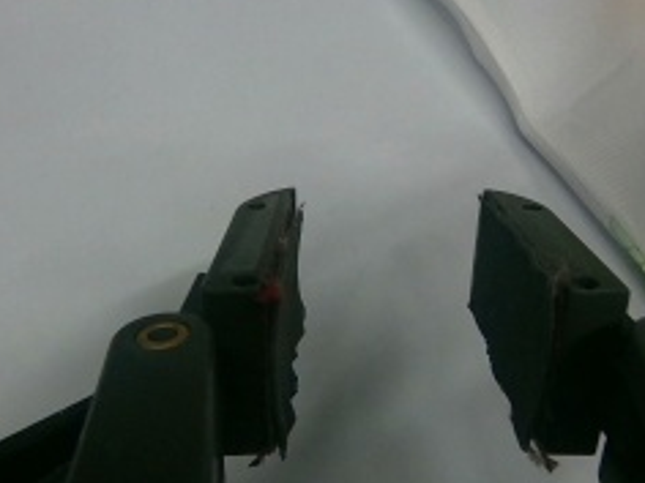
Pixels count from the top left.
Camera-to-point 517,298 range? Tell me briefly. Answer: Approximately 8.4 centimetres.
Who's closer to the camera, point 588,34 or point 427,298? Tell me briefly. Answer: Point 427,298, by the look of it.
Please tell me the depth of point 433,410 as seen from the camera. Answer in a sentence. Answer: I'd say 12.9 centimetres.
Does point 452,268 or point 165,25 sit farther from the camera? Answer in a sentence. Answer: Point 165,25 is more distant.
